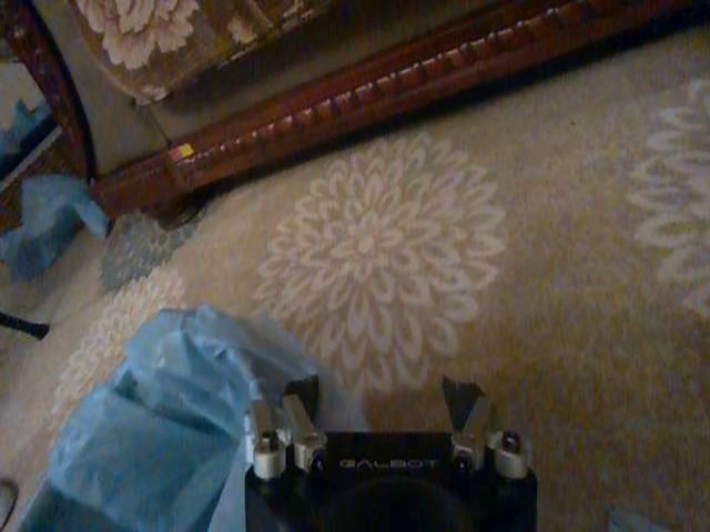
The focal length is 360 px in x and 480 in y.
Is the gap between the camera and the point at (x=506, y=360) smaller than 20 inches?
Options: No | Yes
Yes
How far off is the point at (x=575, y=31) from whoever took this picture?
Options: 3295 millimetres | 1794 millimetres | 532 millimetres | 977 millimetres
532 millimetres
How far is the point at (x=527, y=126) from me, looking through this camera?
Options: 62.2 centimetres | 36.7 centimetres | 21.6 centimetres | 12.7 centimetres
62.2 centimetres
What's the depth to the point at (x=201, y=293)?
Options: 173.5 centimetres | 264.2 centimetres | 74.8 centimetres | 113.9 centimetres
74.8 centimetres
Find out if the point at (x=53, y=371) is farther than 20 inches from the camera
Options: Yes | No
Yes
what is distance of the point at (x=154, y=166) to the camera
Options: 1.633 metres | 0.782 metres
0.782 metres
